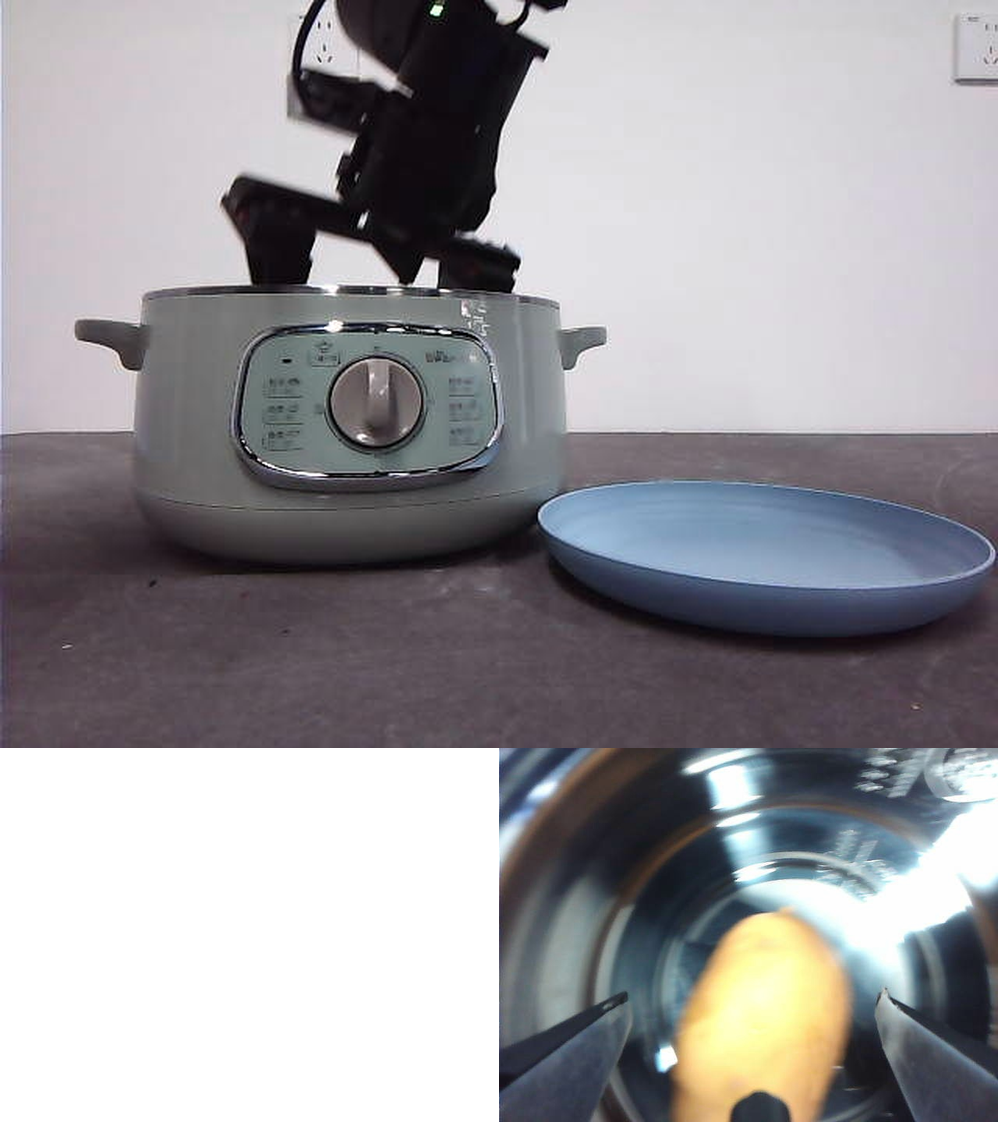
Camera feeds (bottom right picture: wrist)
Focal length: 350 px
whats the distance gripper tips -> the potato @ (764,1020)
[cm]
Approximately 2.3 cm.
